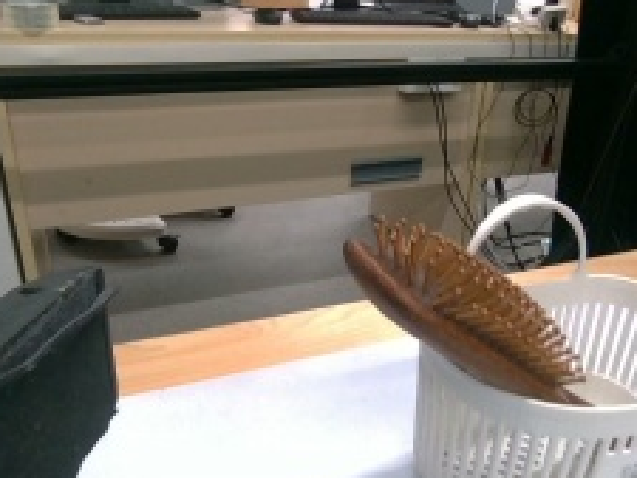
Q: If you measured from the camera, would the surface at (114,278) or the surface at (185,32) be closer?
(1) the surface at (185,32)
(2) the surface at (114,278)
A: 1
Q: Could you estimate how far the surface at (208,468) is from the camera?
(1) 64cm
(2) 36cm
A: 2
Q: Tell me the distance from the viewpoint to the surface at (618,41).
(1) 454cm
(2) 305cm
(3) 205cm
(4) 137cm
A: 4
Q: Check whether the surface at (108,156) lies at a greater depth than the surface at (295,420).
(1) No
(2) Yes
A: 2
